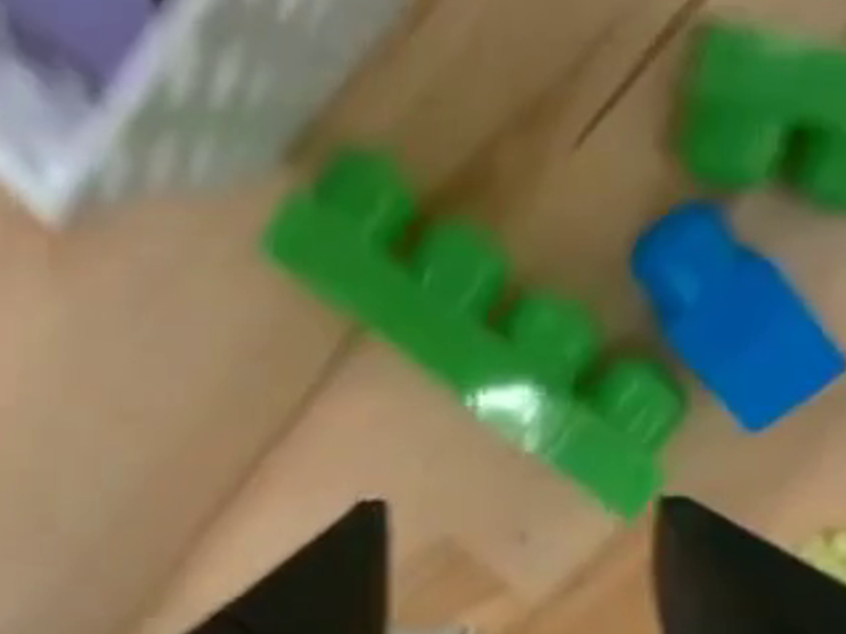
Operator: In image terms, which way, left or right, should the gripper shift to go from the long green brick seen at x=473, y=335 over to the small blue brick seen at x=738, y=319?
Robot: Right
Operator: If the hand sits mid-frame, which side of it, right or left, has more room to spare because of the small blue brick seen at x=738, y=319?
Robot: Left
